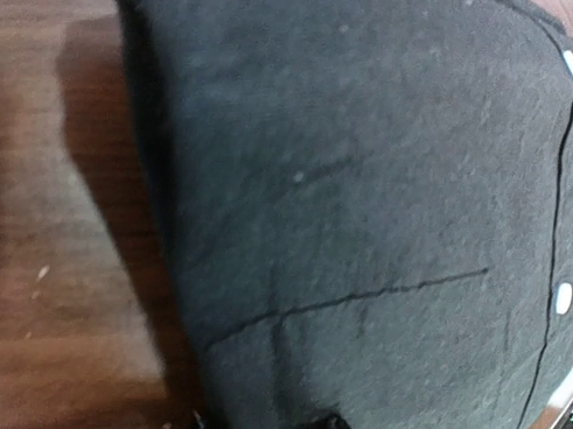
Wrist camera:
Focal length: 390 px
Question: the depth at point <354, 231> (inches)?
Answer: It's roughly 3.4 inches from the lens.

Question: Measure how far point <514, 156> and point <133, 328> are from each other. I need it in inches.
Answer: Looks like 4.7 inches.

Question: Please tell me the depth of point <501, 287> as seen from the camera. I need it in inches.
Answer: 4.6 inches or so.

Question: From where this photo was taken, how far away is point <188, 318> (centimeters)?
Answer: 7.4 centimeters from the camera.

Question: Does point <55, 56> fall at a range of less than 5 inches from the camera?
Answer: Yes

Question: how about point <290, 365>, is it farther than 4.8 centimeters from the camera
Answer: Yes

